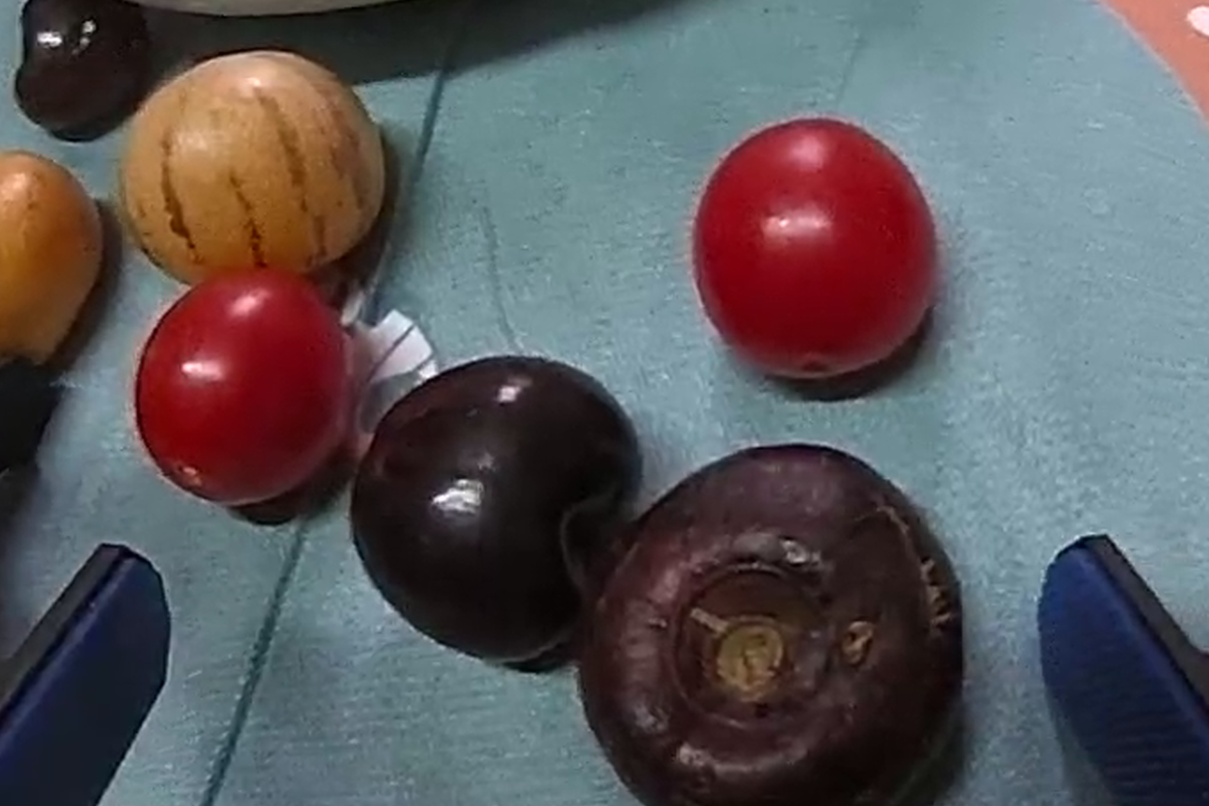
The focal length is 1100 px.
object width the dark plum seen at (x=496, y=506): 2.8 cm
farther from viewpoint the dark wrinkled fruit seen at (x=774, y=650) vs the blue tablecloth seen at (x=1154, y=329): the blue tablecloth
